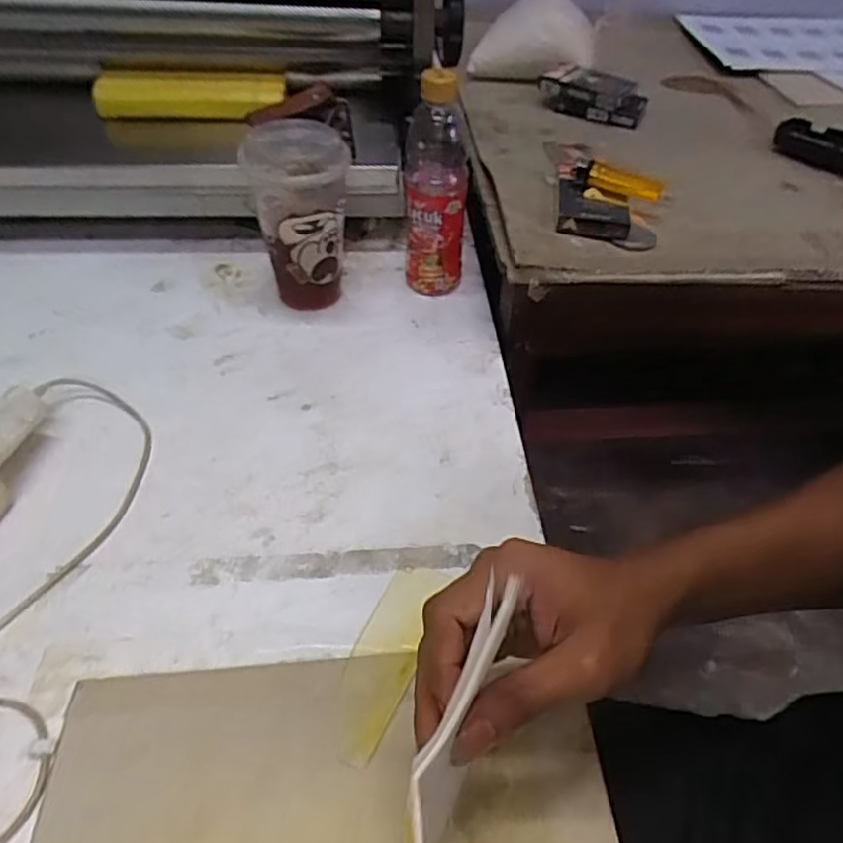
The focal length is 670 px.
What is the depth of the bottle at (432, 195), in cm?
60.1
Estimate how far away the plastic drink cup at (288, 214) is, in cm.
59.5
